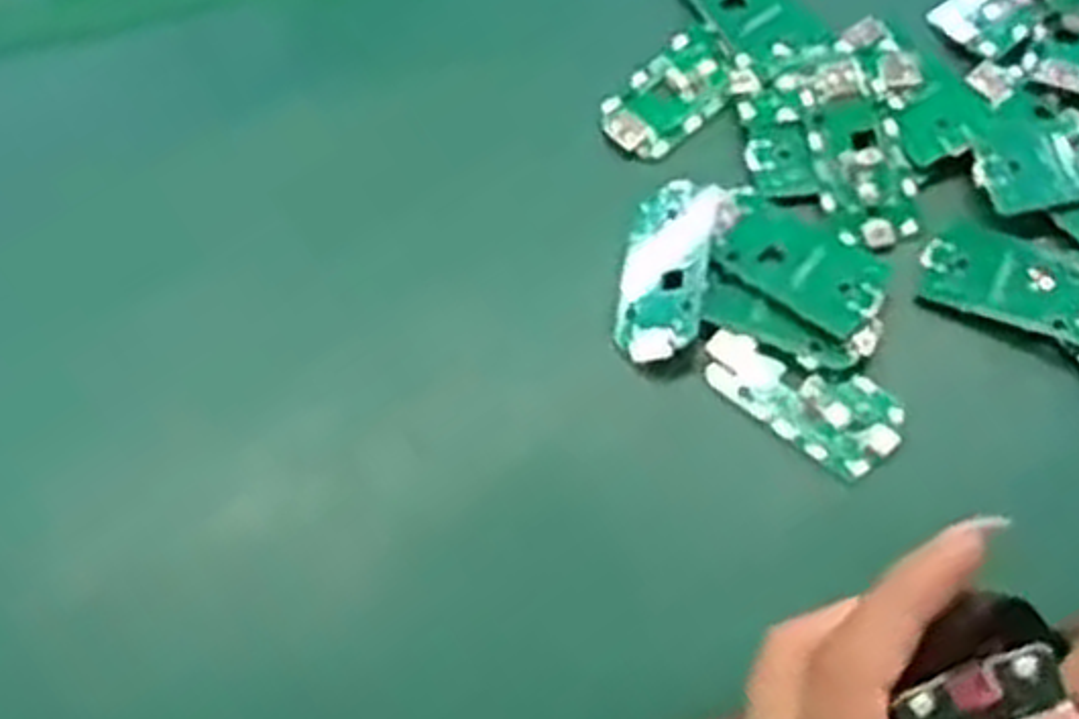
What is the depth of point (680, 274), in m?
0.500
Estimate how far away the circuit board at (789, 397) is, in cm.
48.4
